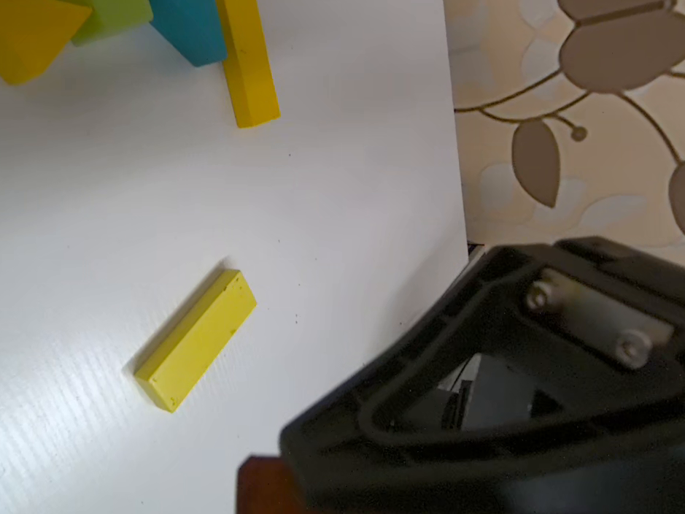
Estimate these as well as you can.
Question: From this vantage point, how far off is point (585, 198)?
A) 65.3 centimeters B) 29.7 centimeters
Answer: A) 65.3 centimeters

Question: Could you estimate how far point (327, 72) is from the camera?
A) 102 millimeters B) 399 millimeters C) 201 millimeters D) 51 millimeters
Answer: B) 399 millimeters

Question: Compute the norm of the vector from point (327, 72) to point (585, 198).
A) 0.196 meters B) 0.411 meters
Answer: B) 0.411 meters

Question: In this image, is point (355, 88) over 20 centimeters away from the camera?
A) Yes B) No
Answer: A) Yes

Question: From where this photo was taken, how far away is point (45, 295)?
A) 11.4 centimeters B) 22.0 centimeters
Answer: B) 22.0 centimeters

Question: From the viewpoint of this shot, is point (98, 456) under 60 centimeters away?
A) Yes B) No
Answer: A) Yes

